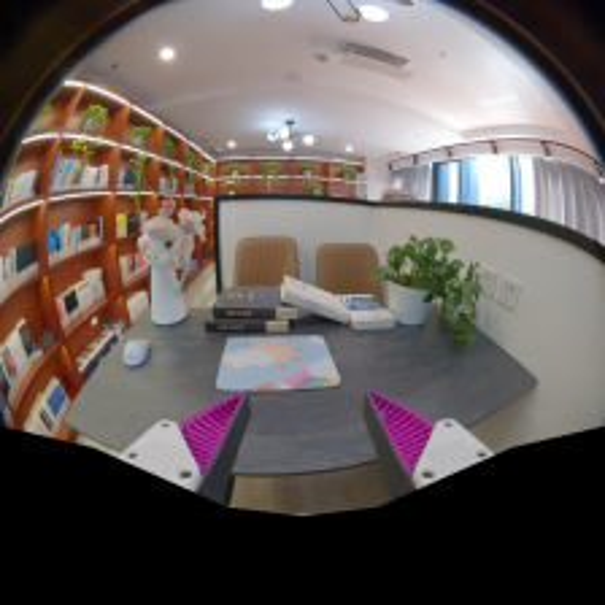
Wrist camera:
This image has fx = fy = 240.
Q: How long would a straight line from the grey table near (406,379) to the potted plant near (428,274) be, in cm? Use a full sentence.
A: Between the grey table near (406,379) and the potted plant near (428,274), the distance is 32.3 centimeters.
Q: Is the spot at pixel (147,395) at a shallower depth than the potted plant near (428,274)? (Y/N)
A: Y
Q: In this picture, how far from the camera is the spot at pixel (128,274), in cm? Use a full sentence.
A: From where the picture was taken, the spot at pixel (128,274) is about 181.3 centimeters away.
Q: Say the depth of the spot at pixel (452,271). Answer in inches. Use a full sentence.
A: Looking through the camera, the spot at pixel (452,271) is about 23.3 inches away.
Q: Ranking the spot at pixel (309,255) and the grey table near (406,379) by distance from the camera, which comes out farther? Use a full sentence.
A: Between the spot at pixel (309,255) and the grey table near (406,379), the more distant from the lens is the spot at pixel (309,255).
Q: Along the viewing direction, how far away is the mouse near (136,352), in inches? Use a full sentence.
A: From the viewpoint of this photo, the mouse near (136,352) is 17.9 inches away.
